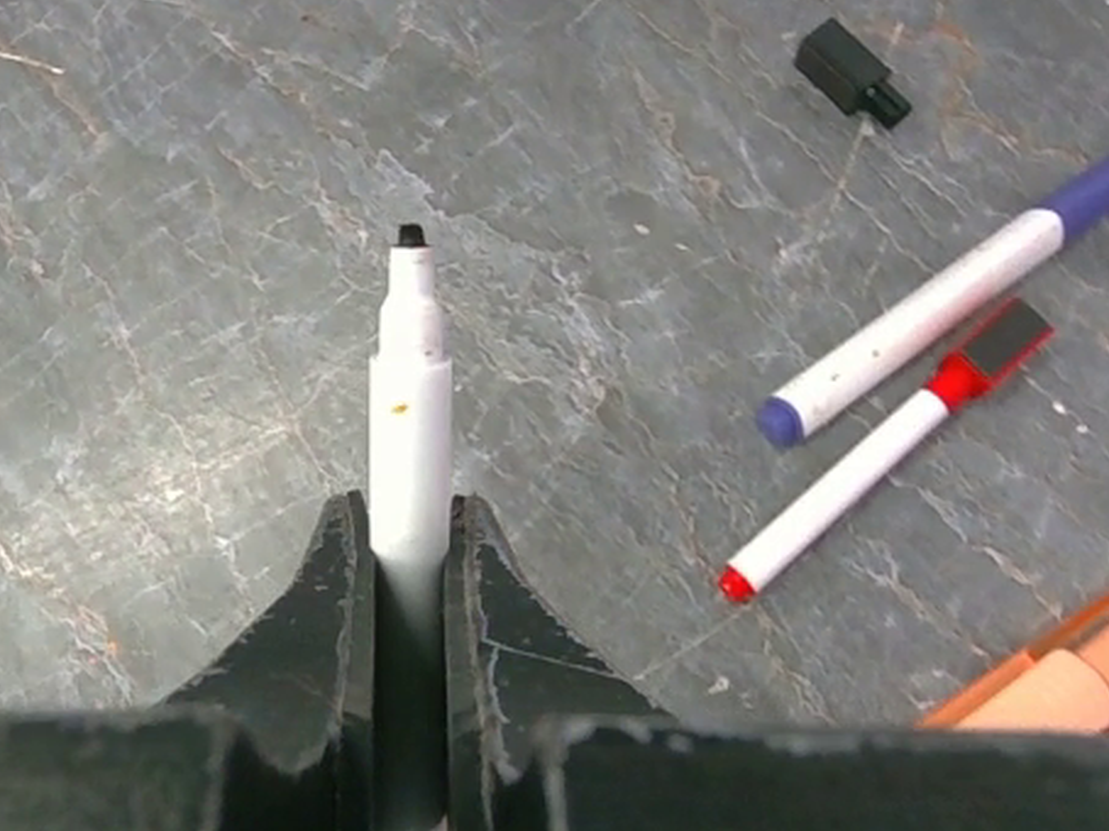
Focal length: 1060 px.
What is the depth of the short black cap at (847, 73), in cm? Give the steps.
Real size ≈ 3.4 cm
Endpoints: (808, 36), (899, 121)
Size in pixels = √((899 - 808)² + (121 - 36)²) = 125 px
Depth = focal length × real size / size in pixels = 1060 × 3.4 / 125 = 28.8 cm
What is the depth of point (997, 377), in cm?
25.6
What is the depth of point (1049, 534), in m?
0.256
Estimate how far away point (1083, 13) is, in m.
0.294
